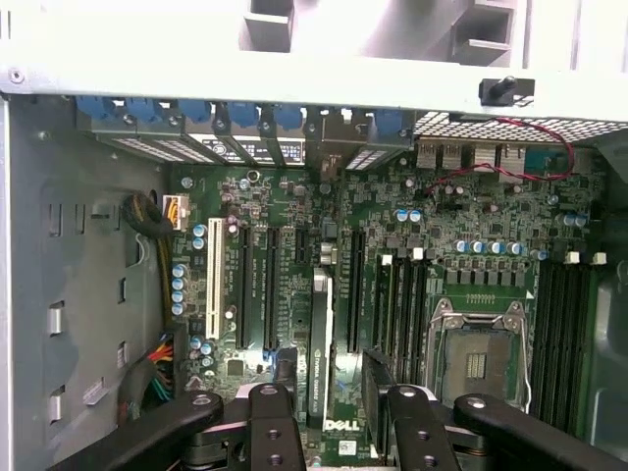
Query: Given point (143,371) and the empty processor socket at pixel (477,359), return the one farther from the camera.
Result: empty processor socket at pixel (477,359)
Query: Who is nearer to the camera, point (183,375) or point (37,106)?
Result: point (37,106)
Query: Does the green motherboard at pixel (471,205) fall at a range of less than 55 cm from the camera?
Result: yes
